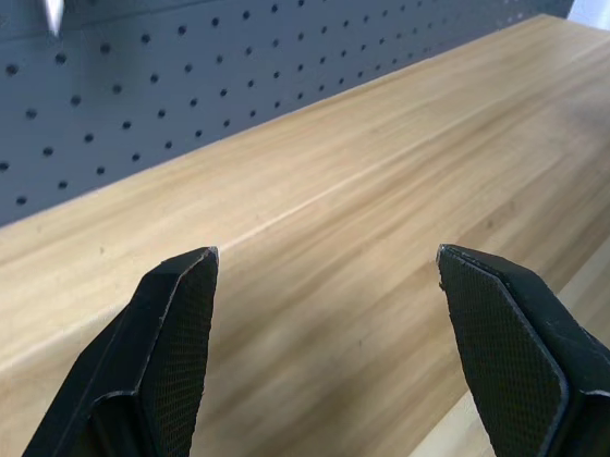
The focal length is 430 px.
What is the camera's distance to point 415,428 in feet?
0.614

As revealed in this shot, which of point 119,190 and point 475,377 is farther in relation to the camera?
point 119,190

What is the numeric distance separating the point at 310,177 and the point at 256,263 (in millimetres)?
88

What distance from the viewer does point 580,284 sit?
24.9 cm

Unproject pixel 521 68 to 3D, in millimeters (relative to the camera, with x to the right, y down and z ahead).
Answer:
(226, -169, 452)

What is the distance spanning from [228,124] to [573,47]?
1.390 feet

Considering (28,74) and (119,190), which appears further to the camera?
(119,190)

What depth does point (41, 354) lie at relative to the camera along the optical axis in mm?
199

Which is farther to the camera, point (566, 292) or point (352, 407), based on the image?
point (566, 292)

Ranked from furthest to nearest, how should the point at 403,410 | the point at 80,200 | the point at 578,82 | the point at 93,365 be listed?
1. the point at 578,82
2. the point at 80,200
3. the point at 403,410
4. the point at 93,365

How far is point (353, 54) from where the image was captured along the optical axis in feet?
1.297

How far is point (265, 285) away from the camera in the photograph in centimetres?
23.7

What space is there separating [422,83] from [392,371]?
306mm

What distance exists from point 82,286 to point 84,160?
0.318 feet

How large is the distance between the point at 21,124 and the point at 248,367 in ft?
0.629

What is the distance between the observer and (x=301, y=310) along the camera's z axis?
22.7 cm

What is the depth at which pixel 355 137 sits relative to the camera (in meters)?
0.346

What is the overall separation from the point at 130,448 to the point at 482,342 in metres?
0.064

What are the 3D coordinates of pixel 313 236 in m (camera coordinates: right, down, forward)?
(0.005, 0.005, 0.266)

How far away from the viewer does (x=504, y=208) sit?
0.292 m

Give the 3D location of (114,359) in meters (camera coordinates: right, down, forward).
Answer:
(-0.028, 0.019, 0.063)

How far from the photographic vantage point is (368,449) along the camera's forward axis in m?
0.180

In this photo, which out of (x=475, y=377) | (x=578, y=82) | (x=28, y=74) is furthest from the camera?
(x=578, y=82)
